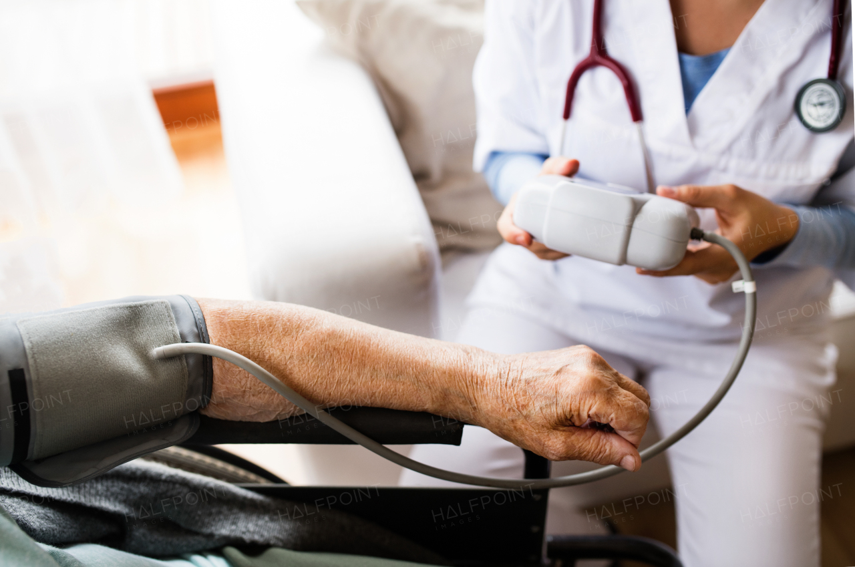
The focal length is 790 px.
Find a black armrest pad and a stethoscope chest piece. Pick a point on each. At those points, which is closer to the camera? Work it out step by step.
Black armrest pad: at (324, 435), depth: about 53.6 cm
Stethoscope chest piece: at (821, 104), depth: about 64.6 cm
Comparison: 53.6 < 64.6
Closer: black armrest pad
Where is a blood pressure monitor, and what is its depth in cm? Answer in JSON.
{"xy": [604, 222], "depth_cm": 60.2}
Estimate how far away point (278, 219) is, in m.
0.69
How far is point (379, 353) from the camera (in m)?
0.56
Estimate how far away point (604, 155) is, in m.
0.72
